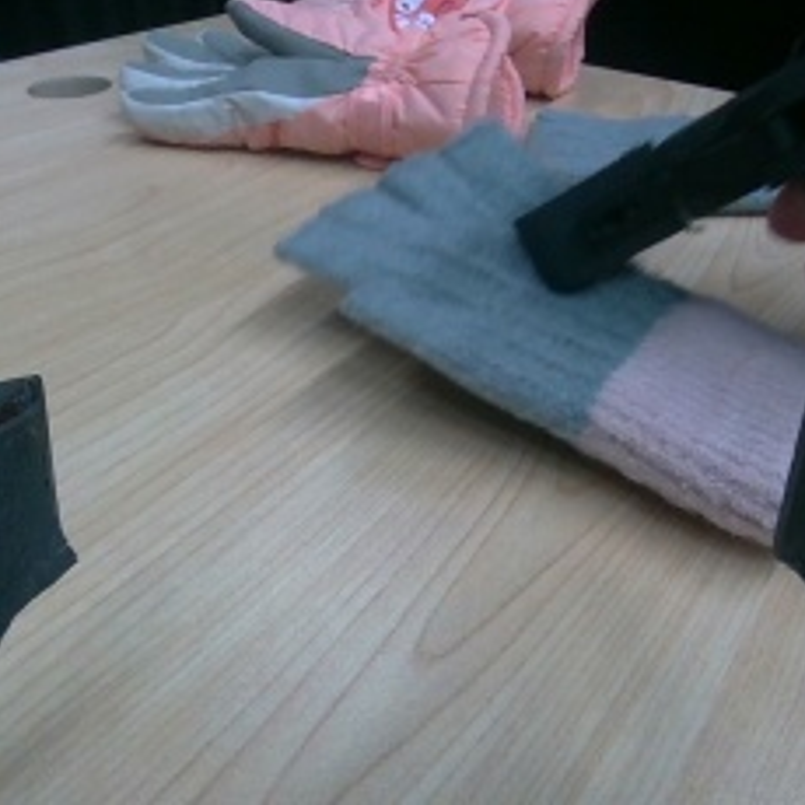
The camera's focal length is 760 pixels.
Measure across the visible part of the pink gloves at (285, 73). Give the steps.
Real span ≈ 25.0 cm
Opposite edges: (124, 73), (575, 73)
Span in the image = 575 - 124 = 451 px
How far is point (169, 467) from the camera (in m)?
0.189
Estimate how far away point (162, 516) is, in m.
0.176
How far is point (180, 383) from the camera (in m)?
0.218
